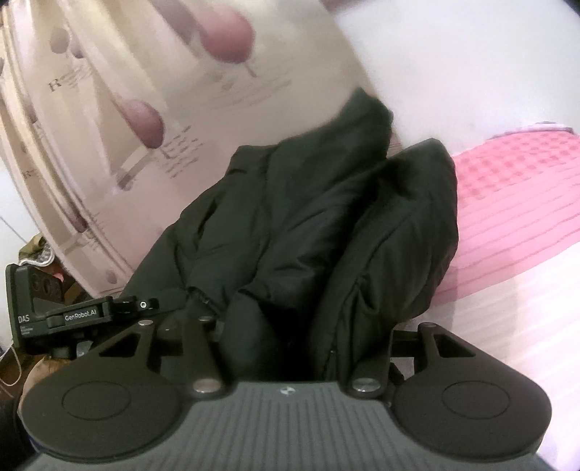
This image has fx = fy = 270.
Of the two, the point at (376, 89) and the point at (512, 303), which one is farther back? the point at (376, 89)
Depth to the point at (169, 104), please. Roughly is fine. 462 mm
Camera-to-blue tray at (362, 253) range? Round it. I can't answer that: there isn't a blue tray in the photo.
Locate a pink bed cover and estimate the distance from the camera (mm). (514, 203), 236 mm
